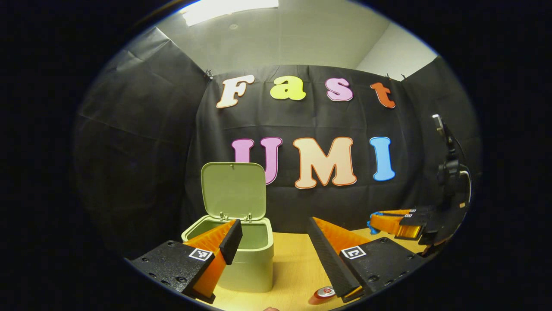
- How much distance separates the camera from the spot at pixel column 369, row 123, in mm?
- 650 millimetres, roughly.
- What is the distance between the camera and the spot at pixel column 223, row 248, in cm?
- 8.0 centimetres, roughly.
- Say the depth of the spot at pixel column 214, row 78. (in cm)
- 89.7 centimetres.
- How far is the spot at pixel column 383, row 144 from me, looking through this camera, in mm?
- Roughly 605 millimetres from the viewpoint.
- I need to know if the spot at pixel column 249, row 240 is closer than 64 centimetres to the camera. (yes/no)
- yes
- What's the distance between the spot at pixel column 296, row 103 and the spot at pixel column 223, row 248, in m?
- 0.831 metres
